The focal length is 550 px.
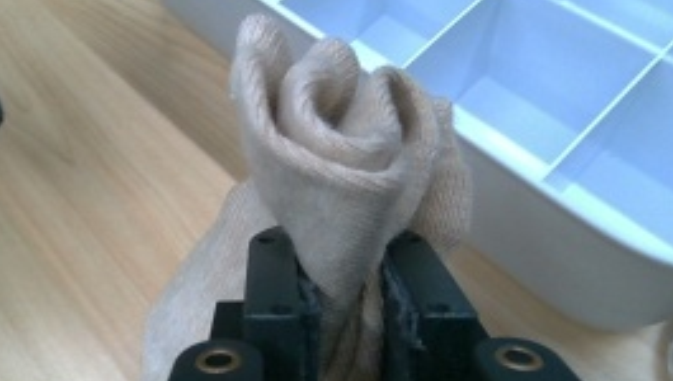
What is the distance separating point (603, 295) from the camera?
0.176 m

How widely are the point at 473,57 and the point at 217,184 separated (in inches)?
4.94

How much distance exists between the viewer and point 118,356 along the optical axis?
22.0cm

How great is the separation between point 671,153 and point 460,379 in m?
0.185

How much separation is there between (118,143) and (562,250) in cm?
20.9

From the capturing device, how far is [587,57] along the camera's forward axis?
0.712 ft

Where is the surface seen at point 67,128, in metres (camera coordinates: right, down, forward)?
(-0.141, -0.033, 0.281)

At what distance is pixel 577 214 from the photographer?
148mm

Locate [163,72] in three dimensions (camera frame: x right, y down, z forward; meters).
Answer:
(-0.092, -0.063, 0.292)

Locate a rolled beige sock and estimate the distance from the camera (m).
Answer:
(346,153), 0.083 m

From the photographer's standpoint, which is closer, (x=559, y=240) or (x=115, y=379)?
(x=559, y=240)

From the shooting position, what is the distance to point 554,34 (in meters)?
0.221

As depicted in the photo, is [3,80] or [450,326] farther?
[3,80]

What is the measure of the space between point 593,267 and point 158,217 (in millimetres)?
178

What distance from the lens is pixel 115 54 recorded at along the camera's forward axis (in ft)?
0.990

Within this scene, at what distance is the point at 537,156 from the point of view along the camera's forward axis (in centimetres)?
24.4

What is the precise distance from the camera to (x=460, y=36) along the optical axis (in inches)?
8.82
